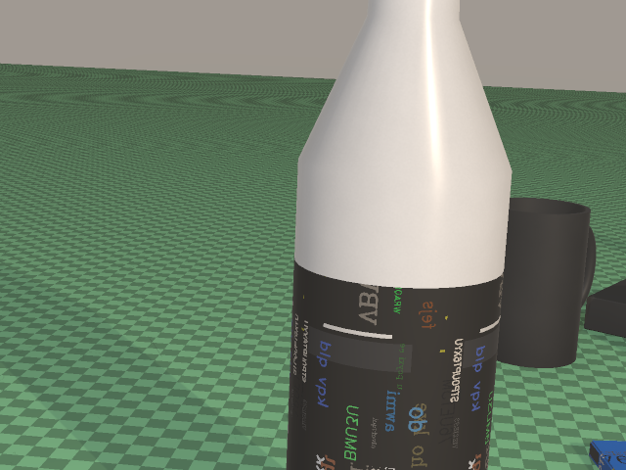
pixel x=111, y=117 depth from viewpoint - 97.1 inches
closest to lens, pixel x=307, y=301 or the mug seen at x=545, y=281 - pixel x=307, y=301
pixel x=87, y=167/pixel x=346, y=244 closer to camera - pixel x=346, y=244
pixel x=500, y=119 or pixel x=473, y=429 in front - pixel x=473, y=429
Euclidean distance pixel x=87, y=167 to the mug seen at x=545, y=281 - 41.3 inches
